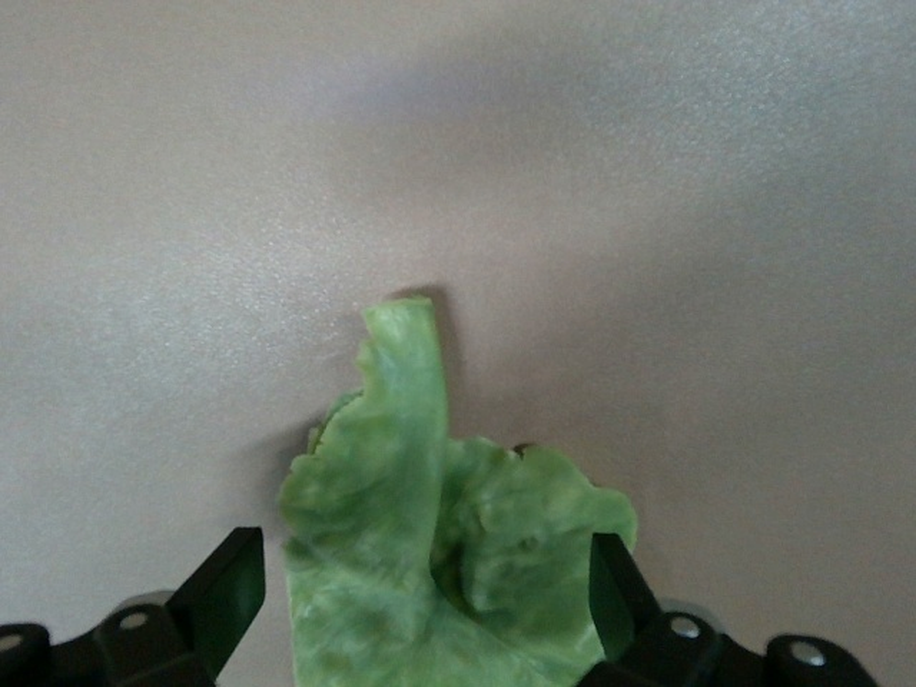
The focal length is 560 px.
In the tool frame, what's the up-or-down component of the offset to the leaf located at column 438, row 558 from the tool axis? Reply in plain English.
=> Roughly 4 mm up.
Where along the depth axis is the leaf located at column 438, row 558, counting from the camera? Reply in plain English.
=> Estimated at 155 mm.
What lateral offset separates the leaf located at column 438, row 558 from the gripper's fingertips? Reply in plain English.
=> For the leaf located at column 438, row 558: 4 mm right.
